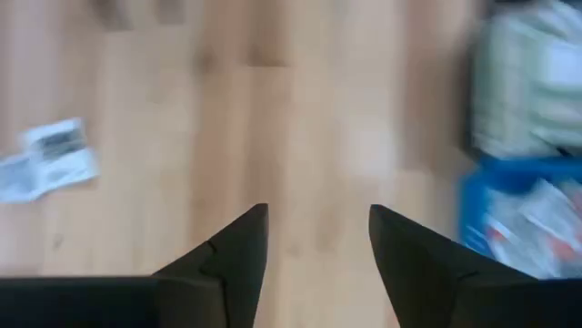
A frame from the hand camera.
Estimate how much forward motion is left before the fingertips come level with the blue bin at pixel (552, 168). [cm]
~7.4cm

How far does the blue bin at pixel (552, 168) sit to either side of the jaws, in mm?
right by 150mm

